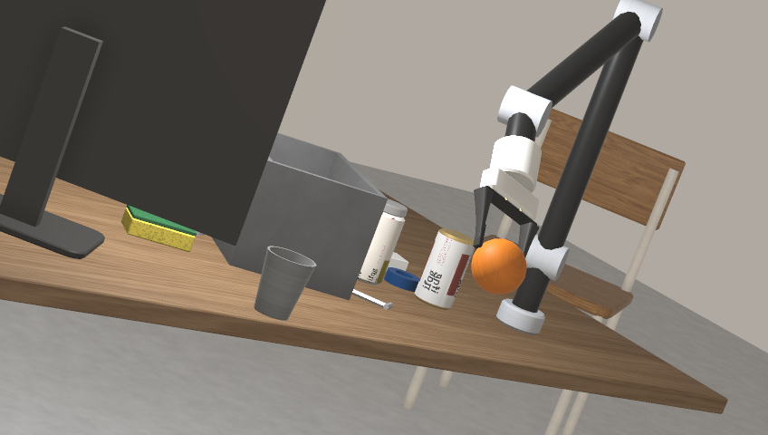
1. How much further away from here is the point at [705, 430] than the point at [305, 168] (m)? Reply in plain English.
The extra depth of the point at [705, 430] over the point at [305, 168] is 2.84 metres.
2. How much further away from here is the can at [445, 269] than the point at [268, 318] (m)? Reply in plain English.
The extra depth of the can at [445, 269] over the point at [268, 318] is 0.46 metres.
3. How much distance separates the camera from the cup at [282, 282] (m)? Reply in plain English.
The cup at [282, 282] sits 2.51 metres from the camera.
